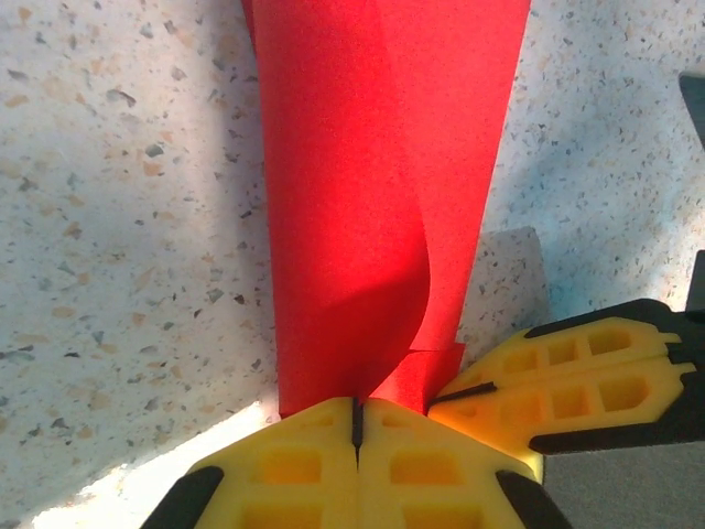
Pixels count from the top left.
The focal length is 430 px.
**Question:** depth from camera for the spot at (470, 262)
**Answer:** 12.5 cm

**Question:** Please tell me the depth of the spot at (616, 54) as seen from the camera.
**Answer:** 14.4 cm

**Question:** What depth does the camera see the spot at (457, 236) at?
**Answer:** 11.9 cm

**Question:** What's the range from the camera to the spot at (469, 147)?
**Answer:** 11.5 cm

